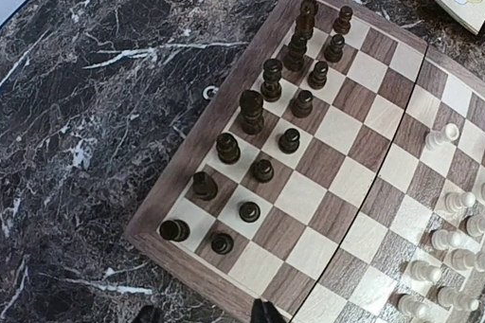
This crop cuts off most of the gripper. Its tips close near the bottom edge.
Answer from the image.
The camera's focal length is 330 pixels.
Input: Work out how far left or right the white pawn at column 437, row 138 is from the claw.
Output: From here, 18.8 cm right.
Input: So how far away from us is the white pawn at column 437, row 138 in this picture?
Output: 21.5 cm.
Input: Up or down, and how much, to bring the fingers in line with the white pawn at column 437, row 138 in the wrist camera picture?
Output: The white pawn at column 437, row 138 is 0.4 cm up.
